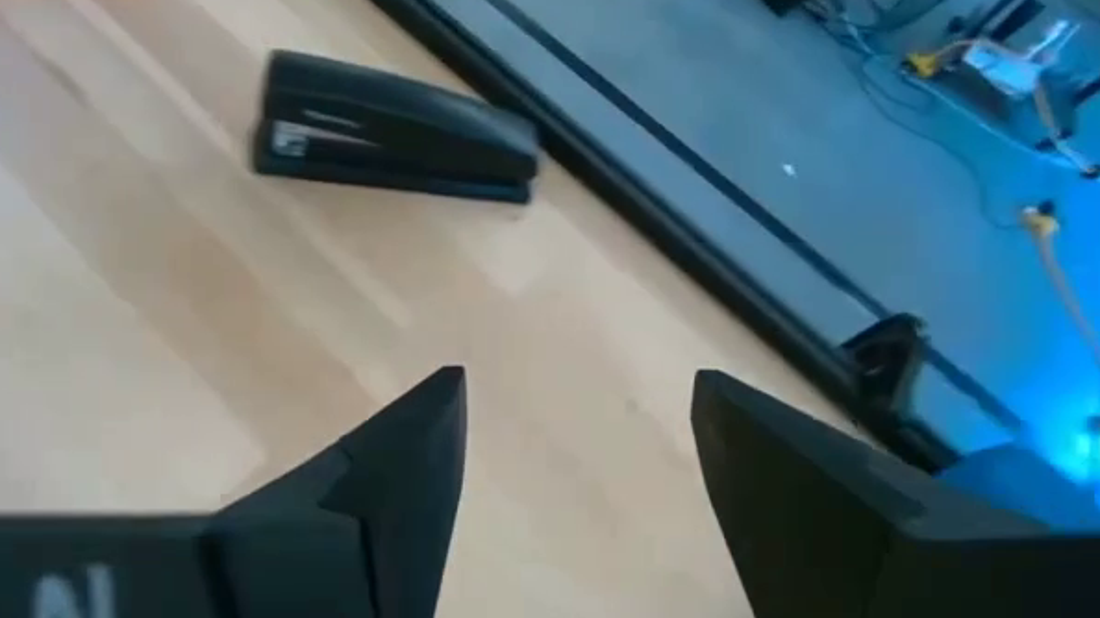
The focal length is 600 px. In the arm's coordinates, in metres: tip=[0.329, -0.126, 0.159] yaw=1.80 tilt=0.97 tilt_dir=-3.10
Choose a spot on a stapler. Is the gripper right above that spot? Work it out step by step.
Stapler: at (395, 141)
Spot straight below the gripper: (431, 572)
Offset right in the image ≈ -0.041 m
Offset up in the image ≈ 0.199 m
Image right, in the arm's axes = (cos(yaw), sin(yaw)) = (cos(1.80), sin(1.80)) = (-0.227, 0.974)
Image up, in the arm's axes = (-sin(yaw), cos(yaw)) = (-0.974, -0.227)
Move = offset right × image right + offset up × image up = -0.041 × (-0.227, 0.974) + 0.199 × (-0.974, -0.227) = (-0.185, -0.085) m
Target = tip + move = (0.329, -0.126) + (-0.185, -0.085) = (0.144, -0.211) m
Length of the move = √((-0.185)² + (-0.085)²) = 0.204 m
Lined up (within 0.02 m)? 0.204 ≥ 0.02, so no
